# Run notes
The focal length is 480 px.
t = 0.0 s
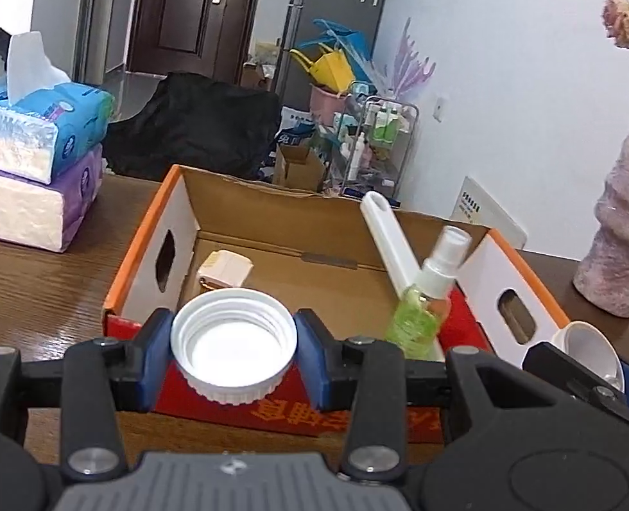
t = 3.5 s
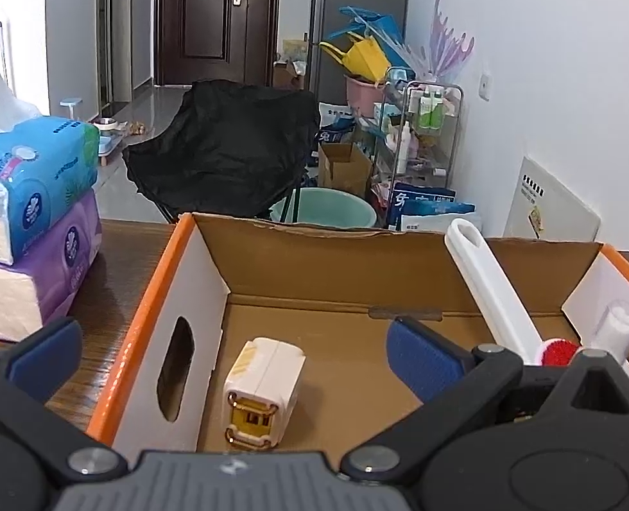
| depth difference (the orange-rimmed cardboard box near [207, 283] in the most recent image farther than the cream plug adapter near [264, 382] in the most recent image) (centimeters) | 7.8 |
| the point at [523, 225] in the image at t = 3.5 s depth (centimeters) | 134.6 |
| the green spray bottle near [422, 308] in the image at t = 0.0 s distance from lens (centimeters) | 29.4 |
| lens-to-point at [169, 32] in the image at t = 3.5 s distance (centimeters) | 407.7 |
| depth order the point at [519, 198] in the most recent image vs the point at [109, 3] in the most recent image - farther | point at [109, 3] in the most recent image |
